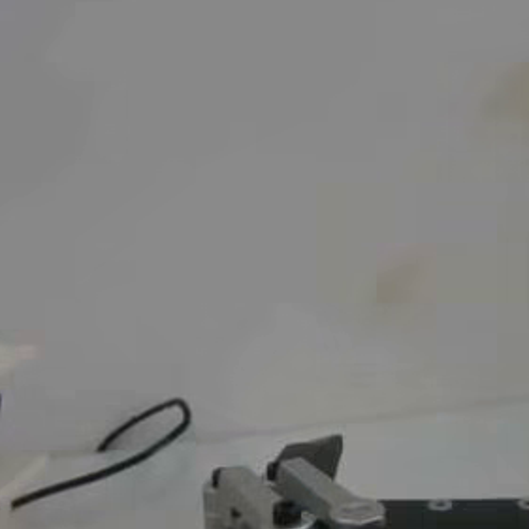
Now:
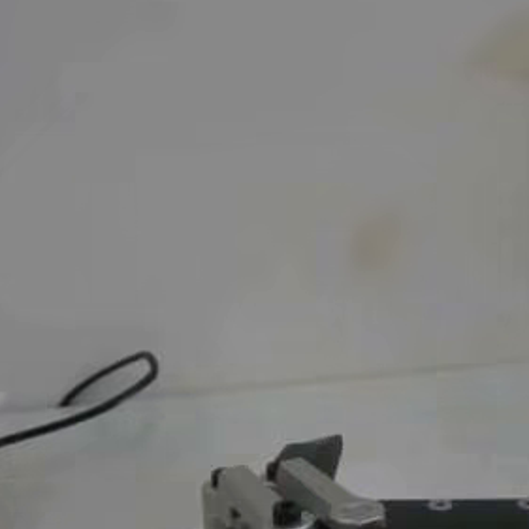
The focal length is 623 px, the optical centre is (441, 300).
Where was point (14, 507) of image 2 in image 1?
out of view
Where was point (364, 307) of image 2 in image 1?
[389, 350]
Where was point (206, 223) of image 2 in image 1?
[234, 273]
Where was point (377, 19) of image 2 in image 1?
[394, 72]
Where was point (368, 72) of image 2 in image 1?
[386, 123]
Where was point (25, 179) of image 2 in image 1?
[64, 238]
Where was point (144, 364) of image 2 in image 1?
[177, 411]
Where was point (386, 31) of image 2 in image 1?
[404, 82]
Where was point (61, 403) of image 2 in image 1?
[99, 448]
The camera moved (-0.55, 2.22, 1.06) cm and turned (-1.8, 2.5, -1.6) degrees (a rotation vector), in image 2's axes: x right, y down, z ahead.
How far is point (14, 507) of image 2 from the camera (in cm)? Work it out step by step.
Same point in image 1: out of view, so can't triangulate
Estimated depth ≈ 46.0 cm
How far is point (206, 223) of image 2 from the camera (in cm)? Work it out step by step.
Same point in image 1: (234, 273)
Lens distortion: small
Corrected for the turn = (234, 273) rotated by (1.8, -2.5, 1.6) degrees = (204, 247)
Disparity in y = 247 − 223 = 24 px
Pixels from centre = 247 − 300 = -53 px
Depth = (focal length × move down − pixels from centre × move ahead) / disparity = (623 × 2.22 − (-53) × 1.06) / 24 = (1383.06 − (-56.18)) / 24 = 1439.24 / 24 = 60.0 cm
